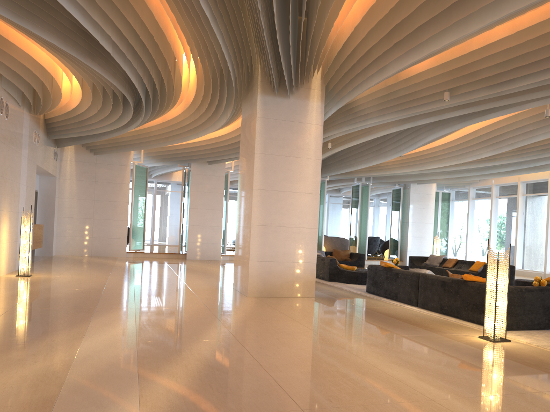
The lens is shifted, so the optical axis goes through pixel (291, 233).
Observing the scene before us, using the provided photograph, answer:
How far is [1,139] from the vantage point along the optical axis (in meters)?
8.99

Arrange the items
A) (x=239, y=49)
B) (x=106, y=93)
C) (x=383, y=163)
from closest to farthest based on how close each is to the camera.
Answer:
(x=239, y=49) → (x=106, y=93) → (x=383, y=163)

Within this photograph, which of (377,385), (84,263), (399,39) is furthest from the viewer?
(84,263)

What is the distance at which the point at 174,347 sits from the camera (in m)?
4.52

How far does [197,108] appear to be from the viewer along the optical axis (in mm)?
11210

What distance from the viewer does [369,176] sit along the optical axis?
18.6 meters

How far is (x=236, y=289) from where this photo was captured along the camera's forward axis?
9134 millimetres

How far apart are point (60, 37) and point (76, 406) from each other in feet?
17.6

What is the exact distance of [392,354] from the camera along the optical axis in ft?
15.3

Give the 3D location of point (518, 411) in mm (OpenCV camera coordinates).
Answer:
(1549, 1217, 3248)

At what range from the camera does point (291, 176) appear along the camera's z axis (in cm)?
846

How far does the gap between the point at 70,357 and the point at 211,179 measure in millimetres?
13921

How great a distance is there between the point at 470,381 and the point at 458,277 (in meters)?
3.63

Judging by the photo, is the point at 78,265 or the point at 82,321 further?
the point at 78,265

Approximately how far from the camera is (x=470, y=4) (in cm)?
508

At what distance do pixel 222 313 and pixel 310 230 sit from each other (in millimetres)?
2716

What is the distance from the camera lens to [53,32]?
6.25 m

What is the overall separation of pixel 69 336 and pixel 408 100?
6807mm

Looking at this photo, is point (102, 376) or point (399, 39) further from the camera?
point (399, 39)

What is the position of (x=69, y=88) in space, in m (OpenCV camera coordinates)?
(-5.24, -3.41, 11.23)

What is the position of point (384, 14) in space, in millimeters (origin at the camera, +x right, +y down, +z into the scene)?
(1122, -2648, 5760)

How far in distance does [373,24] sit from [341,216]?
2173 cm

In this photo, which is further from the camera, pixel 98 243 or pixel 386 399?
pixel 98 243
